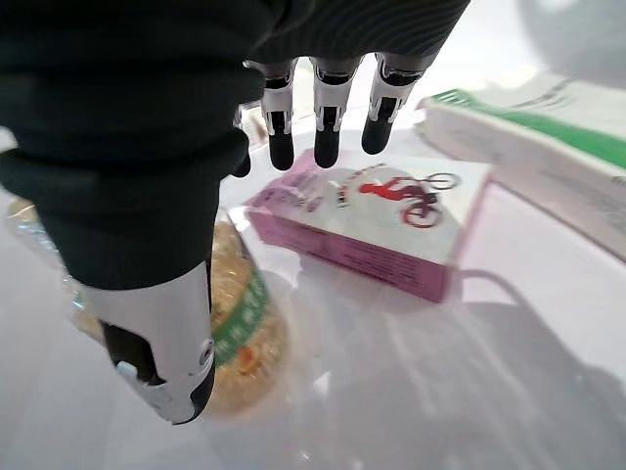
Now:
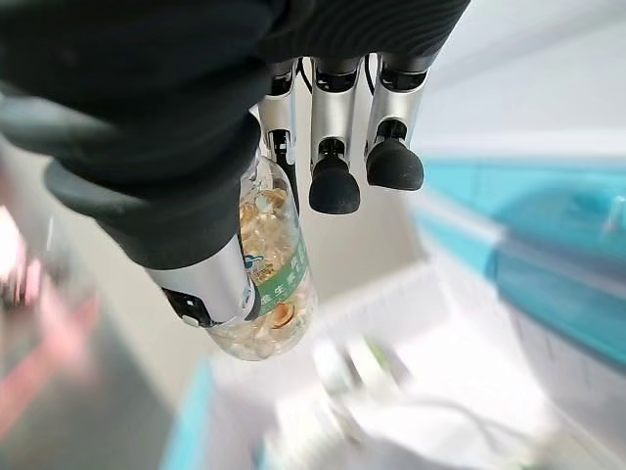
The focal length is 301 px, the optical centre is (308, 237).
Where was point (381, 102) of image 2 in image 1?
moved
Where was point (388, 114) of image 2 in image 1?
moved
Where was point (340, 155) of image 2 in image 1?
moved
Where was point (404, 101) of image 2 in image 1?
moved
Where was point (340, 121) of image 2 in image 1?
moved
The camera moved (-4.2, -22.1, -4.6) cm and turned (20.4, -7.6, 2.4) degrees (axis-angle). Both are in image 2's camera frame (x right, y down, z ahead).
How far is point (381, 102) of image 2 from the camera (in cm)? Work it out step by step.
Same point in image 1: it moved, so can't triangulate
Depth ≈ 11.6 cm
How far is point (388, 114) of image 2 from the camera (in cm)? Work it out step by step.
Same point in image 1: it moved, so can't triangulate
Depth ≈ 11.8 cm
